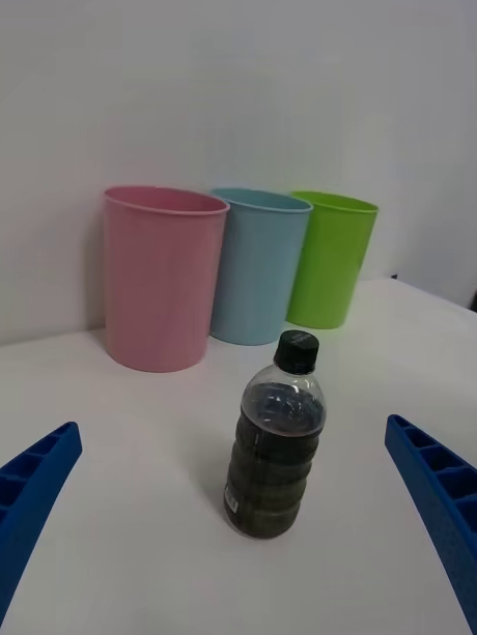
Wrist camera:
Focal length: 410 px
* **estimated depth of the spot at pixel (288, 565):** 33.3 cm
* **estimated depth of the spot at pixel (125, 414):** 47.7 cm
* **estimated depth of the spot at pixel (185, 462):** 42.2 cm
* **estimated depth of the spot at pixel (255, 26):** 57.7 cm
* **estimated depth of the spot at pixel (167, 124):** 56.6 cm
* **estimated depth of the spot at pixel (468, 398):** 60.7 cm
